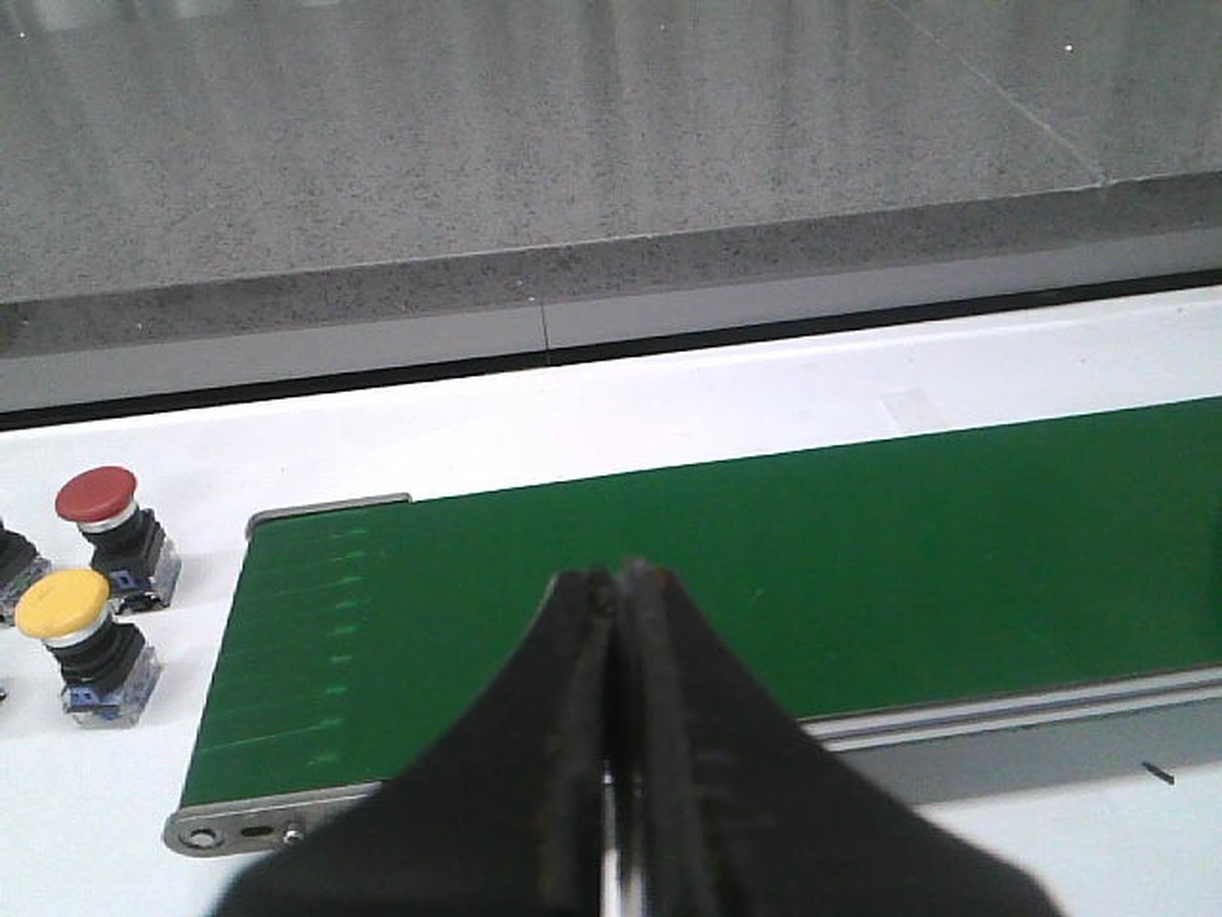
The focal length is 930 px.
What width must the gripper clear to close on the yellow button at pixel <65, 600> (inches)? 1.4
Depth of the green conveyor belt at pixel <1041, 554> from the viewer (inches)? 16.1
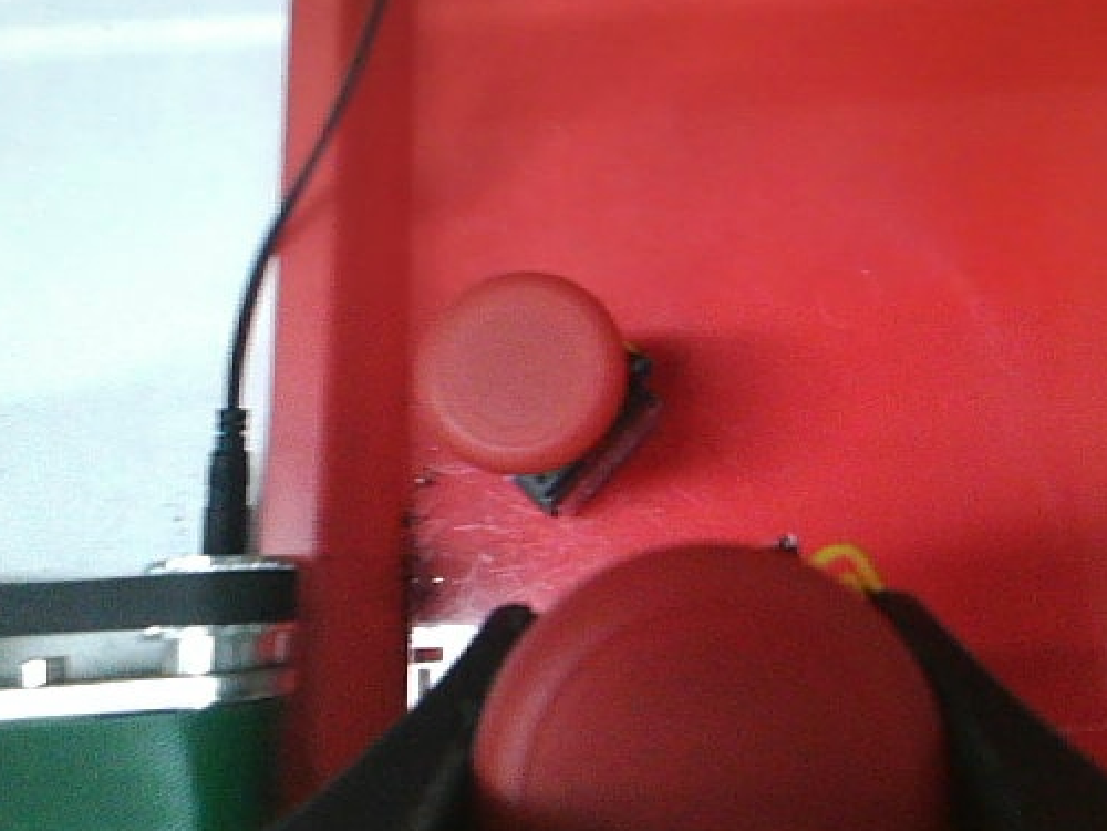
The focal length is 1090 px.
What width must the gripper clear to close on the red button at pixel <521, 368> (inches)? 1.5
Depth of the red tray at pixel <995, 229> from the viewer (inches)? 11.1
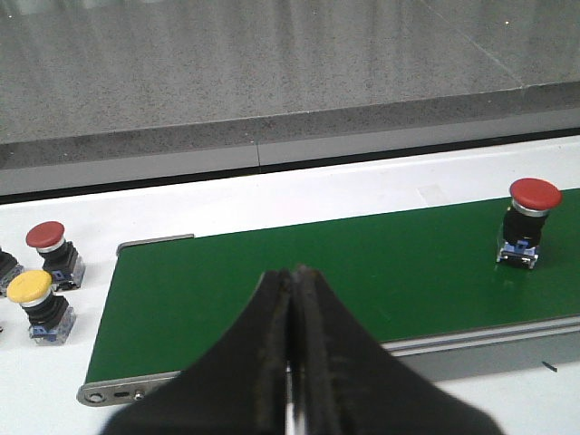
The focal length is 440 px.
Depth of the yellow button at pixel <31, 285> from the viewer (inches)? 16.3
